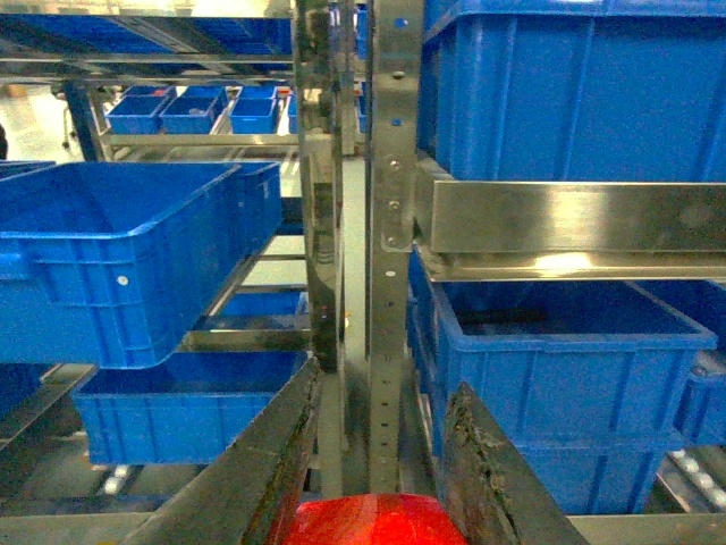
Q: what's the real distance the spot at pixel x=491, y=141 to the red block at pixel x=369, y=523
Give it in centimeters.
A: approx. 39.4 centimetres
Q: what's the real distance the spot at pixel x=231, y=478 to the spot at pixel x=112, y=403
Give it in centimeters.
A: approx. 93.2 centimetres
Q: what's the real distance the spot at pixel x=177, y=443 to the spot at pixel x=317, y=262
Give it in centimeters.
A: approx. 56.3 centimetres
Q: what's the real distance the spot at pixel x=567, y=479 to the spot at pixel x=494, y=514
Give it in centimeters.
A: approx. 74.0 centimetres
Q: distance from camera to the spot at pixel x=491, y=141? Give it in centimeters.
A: approx. 41.1 centimetres
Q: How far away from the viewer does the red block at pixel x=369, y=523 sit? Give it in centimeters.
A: approx. 7.4 centimetres
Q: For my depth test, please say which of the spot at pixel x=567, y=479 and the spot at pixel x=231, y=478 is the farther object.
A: the spot at pixel x=567, y=479
